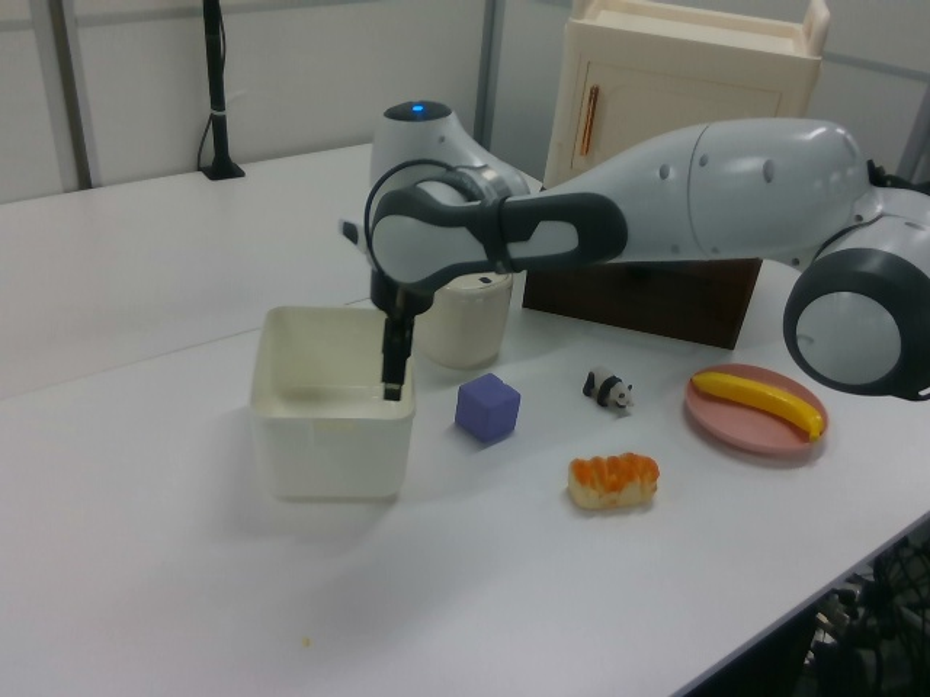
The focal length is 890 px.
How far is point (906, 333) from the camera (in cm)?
57.3
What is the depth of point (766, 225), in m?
0.654
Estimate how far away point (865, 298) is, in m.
0.578
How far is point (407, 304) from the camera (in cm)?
98.5
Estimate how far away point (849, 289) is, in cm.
58.4
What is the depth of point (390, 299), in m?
0.982
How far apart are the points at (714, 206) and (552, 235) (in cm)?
12.9
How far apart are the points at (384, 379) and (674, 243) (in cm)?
41.3
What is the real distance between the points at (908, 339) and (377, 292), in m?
0.570
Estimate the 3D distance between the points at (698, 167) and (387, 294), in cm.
41.2
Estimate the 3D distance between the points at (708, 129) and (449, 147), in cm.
26.7
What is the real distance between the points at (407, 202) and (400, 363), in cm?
24.7
